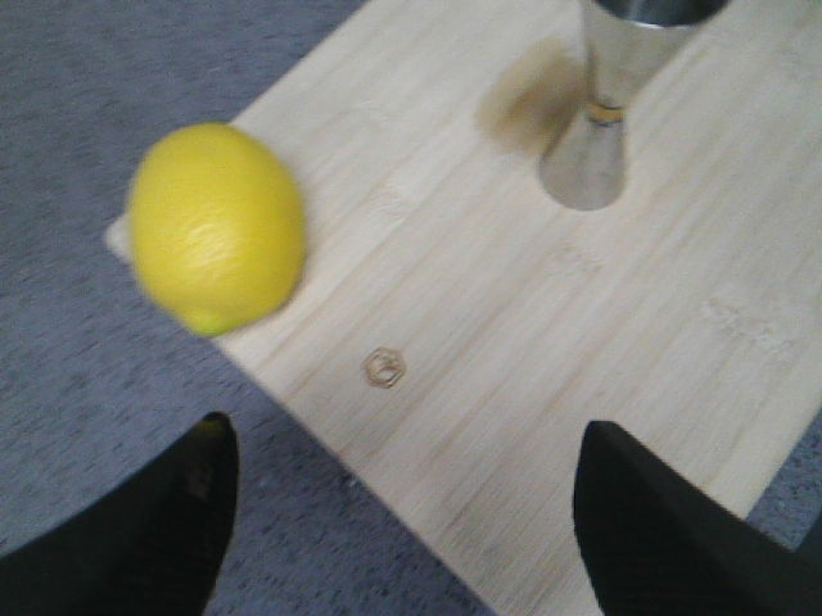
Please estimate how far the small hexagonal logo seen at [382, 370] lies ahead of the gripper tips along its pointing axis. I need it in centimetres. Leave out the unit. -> 13.5
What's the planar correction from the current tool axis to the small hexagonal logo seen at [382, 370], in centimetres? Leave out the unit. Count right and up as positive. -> -1.0, -5.4
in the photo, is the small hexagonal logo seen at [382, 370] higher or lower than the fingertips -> higher
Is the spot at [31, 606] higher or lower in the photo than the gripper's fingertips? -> lower
